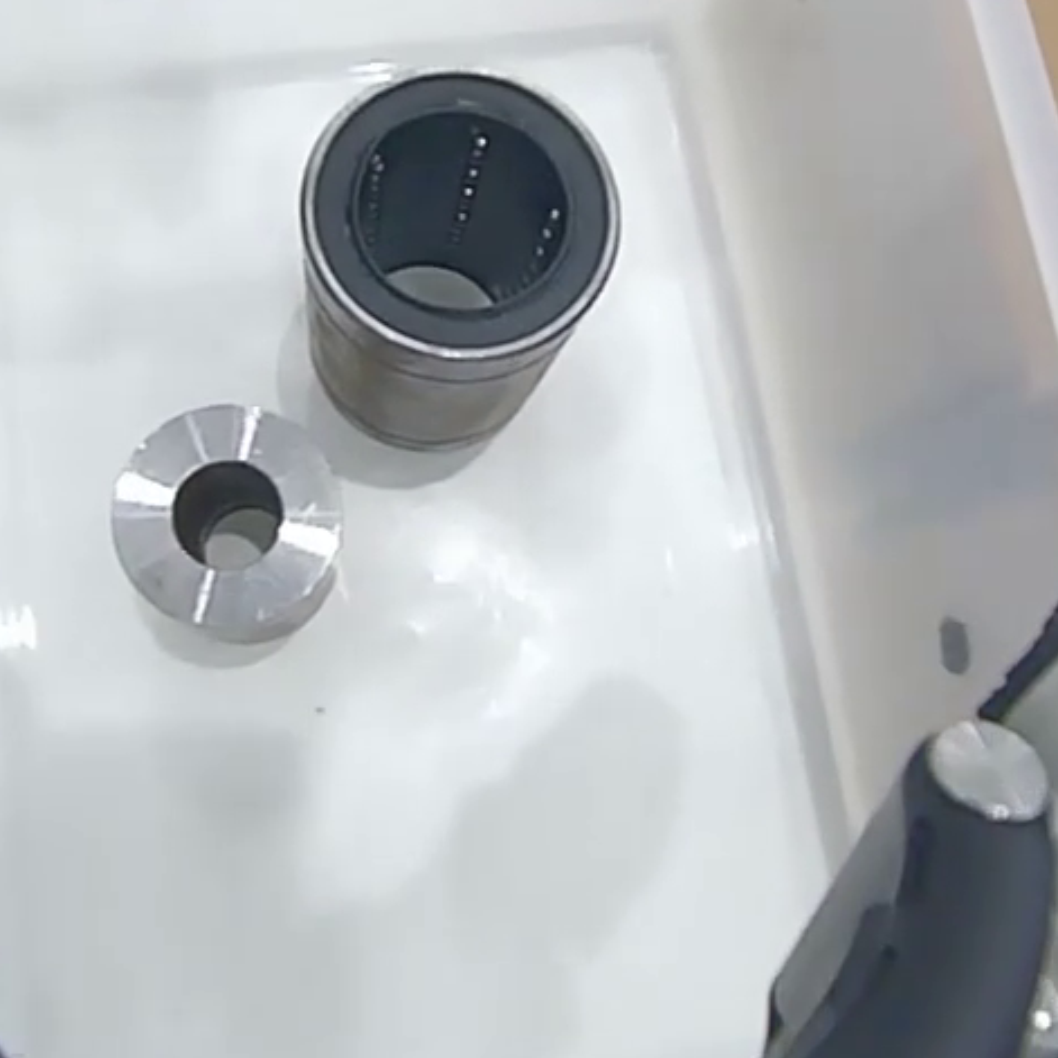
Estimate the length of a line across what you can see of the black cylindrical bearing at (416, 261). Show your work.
Real size ≈ 5.0 cm
Edges: (304, 261), (614, 261)
Apparent size = 614 - 304 = 310 px
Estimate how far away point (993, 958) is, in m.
0.07
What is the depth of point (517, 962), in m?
0.22
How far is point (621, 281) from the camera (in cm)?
24.6
